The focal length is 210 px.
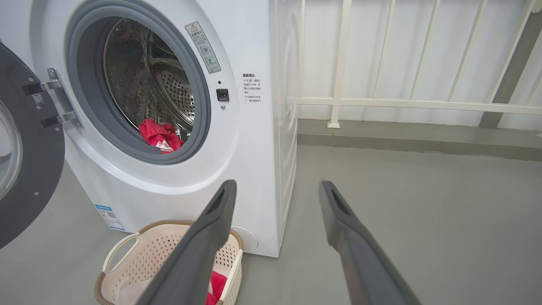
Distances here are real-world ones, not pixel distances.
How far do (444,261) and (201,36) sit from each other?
2.752 ft

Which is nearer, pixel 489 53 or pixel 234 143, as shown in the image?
pixel 234 143

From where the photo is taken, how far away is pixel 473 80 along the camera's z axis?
105.3 cm

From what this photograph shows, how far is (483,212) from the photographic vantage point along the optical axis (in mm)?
735

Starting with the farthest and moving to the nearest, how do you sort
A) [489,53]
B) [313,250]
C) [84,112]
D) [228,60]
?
1. [489,53]
2. [313,250]
3. [84,112]
4. [228,60]

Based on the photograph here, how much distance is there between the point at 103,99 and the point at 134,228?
407 millimetres

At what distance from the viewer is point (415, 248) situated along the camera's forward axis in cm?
63.6

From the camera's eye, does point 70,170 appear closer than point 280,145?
No

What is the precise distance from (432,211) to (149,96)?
1157 millimetres

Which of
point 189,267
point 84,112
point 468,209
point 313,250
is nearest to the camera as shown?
point 189,267

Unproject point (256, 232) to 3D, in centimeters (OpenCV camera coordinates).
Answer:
(-3.4, 16.6, 55.8)

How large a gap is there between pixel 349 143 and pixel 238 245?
3.067 ft

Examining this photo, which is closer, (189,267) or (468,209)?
(189,267)

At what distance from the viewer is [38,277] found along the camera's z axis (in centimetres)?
60.4

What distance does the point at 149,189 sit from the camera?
0.56 metres

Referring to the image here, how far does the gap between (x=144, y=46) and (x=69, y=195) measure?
793mm

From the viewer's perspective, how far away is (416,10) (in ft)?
3.12

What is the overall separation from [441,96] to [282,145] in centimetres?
116.7

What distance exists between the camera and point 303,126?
1.33m

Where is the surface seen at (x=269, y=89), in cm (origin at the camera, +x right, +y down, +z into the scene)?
(0.0, -13.9, 35.5)

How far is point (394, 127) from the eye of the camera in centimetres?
125.9

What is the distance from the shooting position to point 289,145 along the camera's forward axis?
638 millimetres

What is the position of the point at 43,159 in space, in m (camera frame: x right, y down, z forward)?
(-0.510, -0.025, 0.450)
